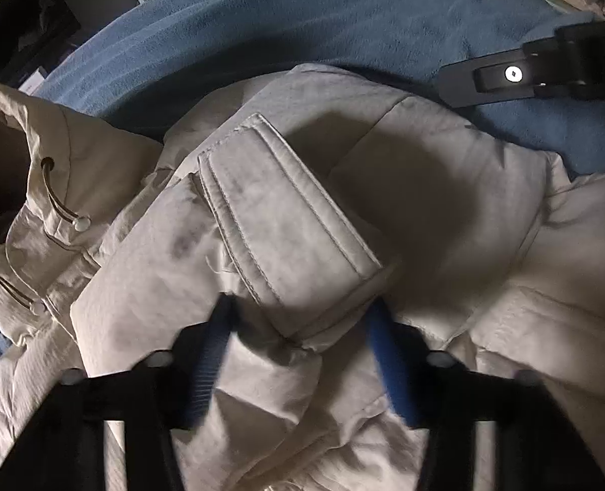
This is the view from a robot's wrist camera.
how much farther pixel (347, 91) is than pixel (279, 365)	7.9 cm
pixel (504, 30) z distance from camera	19.1 cm
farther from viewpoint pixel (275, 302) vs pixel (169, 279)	pixel (169, 279)
